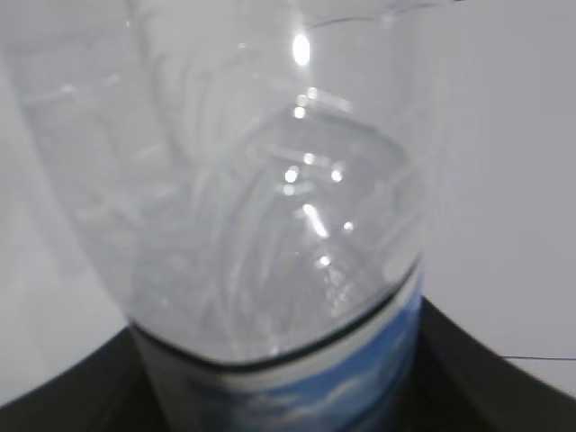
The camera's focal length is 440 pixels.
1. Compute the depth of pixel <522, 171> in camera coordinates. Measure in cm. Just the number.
29.0
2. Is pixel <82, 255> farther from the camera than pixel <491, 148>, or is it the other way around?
pixel <82, 255>
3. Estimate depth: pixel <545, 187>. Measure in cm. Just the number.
28.8
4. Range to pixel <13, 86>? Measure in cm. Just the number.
30.3
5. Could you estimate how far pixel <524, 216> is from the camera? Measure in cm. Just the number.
29.5
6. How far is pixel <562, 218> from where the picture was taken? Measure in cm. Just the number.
28.8
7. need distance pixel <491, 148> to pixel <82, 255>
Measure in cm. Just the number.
31.8
